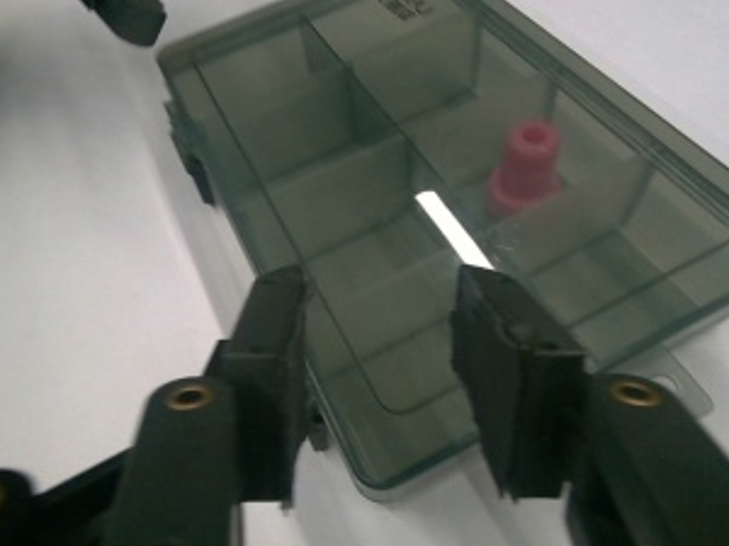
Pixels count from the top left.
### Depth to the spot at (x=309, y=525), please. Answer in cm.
15.6 cm

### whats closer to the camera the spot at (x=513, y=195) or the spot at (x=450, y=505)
The spot at (x=450, y=505)

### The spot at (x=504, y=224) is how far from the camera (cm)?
15.8 cm

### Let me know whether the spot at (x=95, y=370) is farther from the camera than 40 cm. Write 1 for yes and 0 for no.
0

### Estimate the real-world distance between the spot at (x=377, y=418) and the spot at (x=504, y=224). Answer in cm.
7.0 cm

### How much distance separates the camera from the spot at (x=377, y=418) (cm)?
12.6 cm

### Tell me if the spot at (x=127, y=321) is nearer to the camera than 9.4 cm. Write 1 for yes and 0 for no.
0

